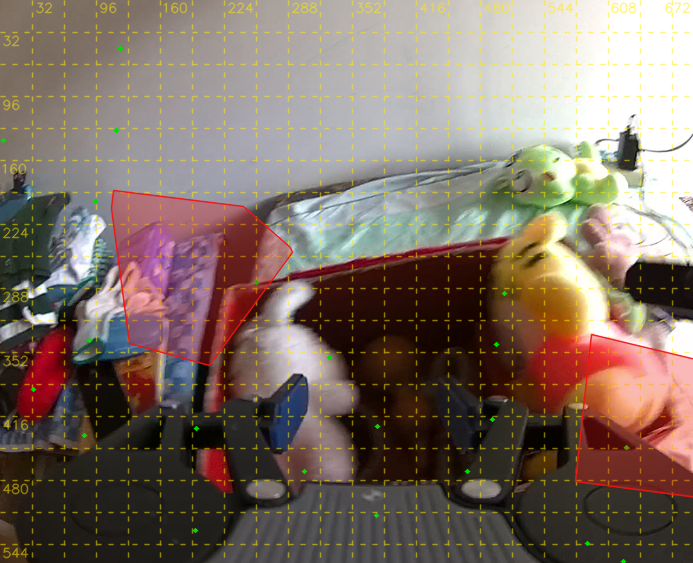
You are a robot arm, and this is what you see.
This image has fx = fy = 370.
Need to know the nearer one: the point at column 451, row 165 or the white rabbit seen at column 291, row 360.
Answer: white rabbit seen at column 291, row 360
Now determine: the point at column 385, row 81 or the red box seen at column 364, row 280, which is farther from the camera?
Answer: point at column 385, row 81
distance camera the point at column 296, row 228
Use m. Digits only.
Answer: 0.550
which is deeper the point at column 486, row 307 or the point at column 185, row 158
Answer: point at column 185, row 158
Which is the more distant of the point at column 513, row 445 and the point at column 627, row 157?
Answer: point at column 627, row 157
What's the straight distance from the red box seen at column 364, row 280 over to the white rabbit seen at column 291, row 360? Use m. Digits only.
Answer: 0.093
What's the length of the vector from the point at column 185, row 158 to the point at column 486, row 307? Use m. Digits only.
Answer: 0.564
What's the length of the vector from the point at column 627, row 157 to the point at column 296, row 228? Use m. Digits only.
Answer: 0.581
